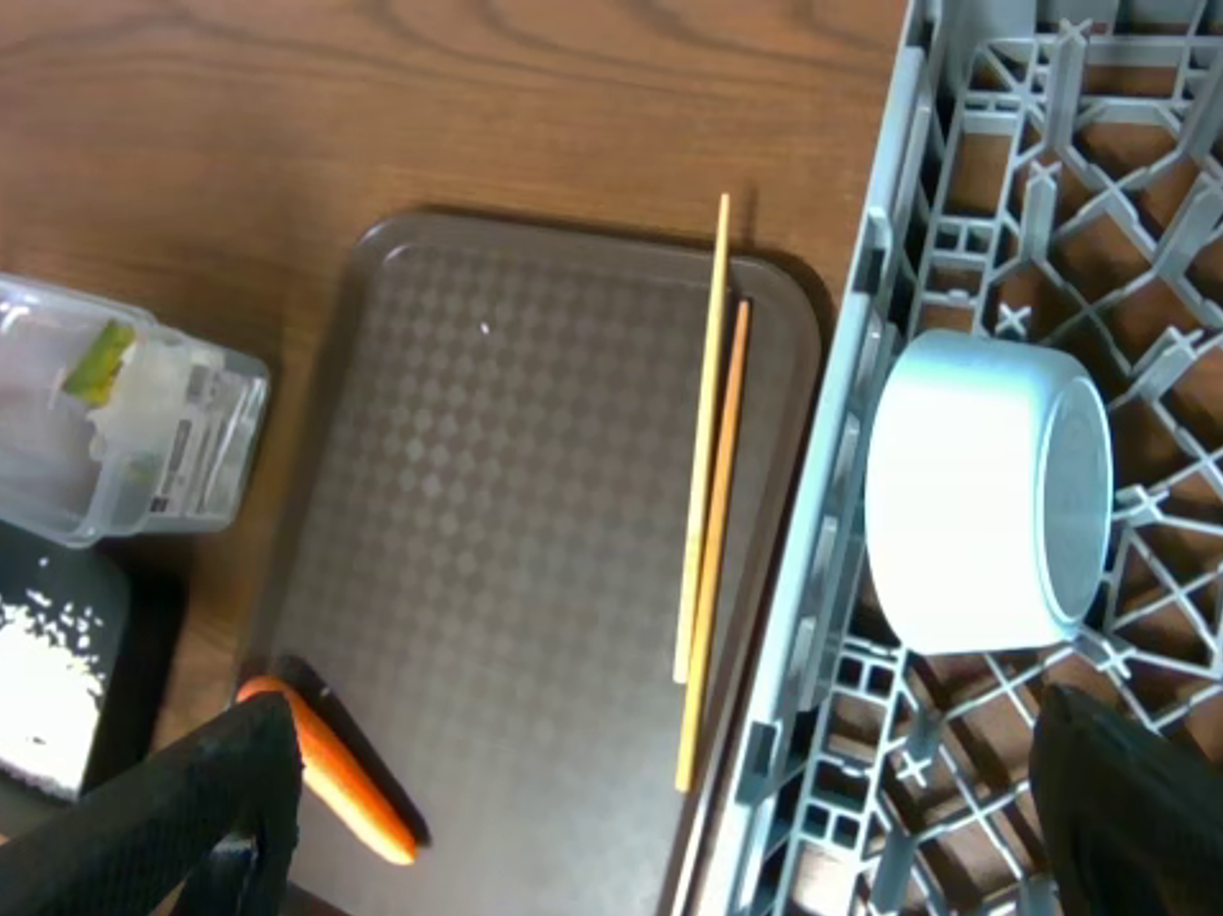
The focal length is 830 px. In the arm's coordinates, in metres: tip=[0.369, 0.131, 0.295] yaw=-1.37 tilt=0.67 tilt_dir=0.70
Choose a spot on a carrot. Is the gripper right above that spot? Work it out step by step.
Carrot: at (369, 807)
Spot straight below the gripper: (912, 631)
Error right in the picture ≈ -0.282 m
Error up in the picture ≈ -0.101 m
Picture right, in the arm's axes = (cos(yaw), sin(yaw)) = (cos(-1.37), sin(-1.37)) = (0.199, -0.980)
Picture up, in the arm's axes = (-sin(yaw), cos(yaw)) = (0.980, 0.199)
Move = error right · picture right + error up · picture up = -0.282 · (0.199, -0.980) + (-0.101) · (0.980, 0.199) = (-0.155, 0.256) m
New position = tip + move = (0.369, 0.131) + (-0.155, 0.256) = (0.214, 0.387) m
Distance to move = √((-0.155)² + 0.256²) = 0.299 m
Lined up (within 0.02 m)? 0.299 ≥ 0.02, so no
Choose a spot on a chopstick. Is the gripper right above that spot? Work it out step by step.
Chopstick: at (740, 333)
Spot straight below the gripper: (912, 631)
Error right in the picture ≈ -0.077 m
Error up in the picture ≈ 0.142 m
Picture right, in the arm's axes = (cos(yaw), sin(yaw)) = (cos(-1.37), sin(-1.37)) = (0.199, -0.980)
Picture up, in the arm's axes = (-sin(yaw), cos(yaw)) = (0.980, 0.199)
Move = error right · picture right + error up · picture up = -0.077 · (0.199, -0.980) + 0.142 · (0.980, 0.199) = (0.124, 0.104) m
New position = tip + move = (0.369, 0.131) + (0.124, 0.104) = (0.493, 0.235) m
Distance to move = √(0.124² + 0.104²) = 0.162 m
Lined up (within 0.02 m)? 0.162 ≥ 0.02, so no
